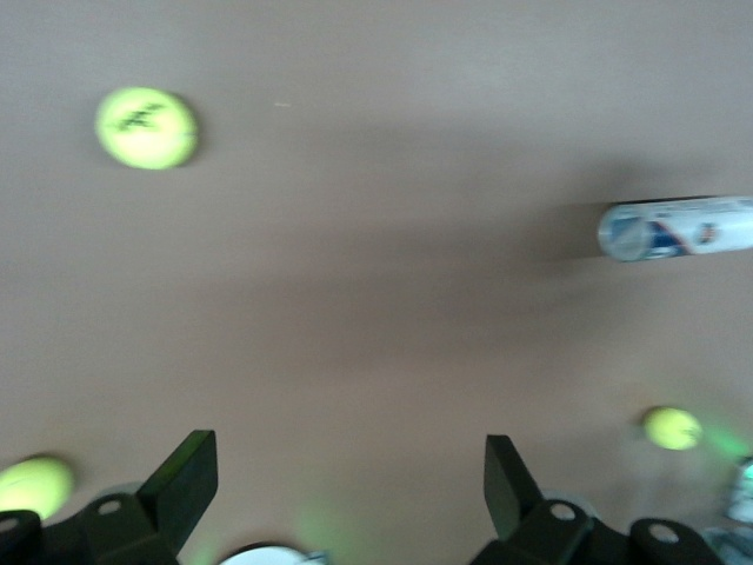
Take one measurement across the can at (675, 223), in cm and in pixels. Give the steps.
Physical size ≈ 7.0 cm
Endpoints: (673, 199), (678, 255)
Size in pixels = √((678 − 673)² + (255 − 199)²) = 56 px
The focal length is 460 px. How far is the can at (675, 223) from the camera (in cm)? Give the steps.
Depth = focal length × physical size / size in pixels = 460 × 7.0 / 56 = 57.5 cm
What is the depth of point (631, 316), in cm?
68.4
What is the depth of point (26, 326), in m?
0.464
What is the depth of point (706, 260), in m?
0.684
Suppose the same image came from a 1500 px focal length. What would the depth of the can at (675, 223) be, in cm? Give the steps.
Depth = focal length × physical size / size in pixels = 1500 × 7.0 / 56 = 187.5 cm
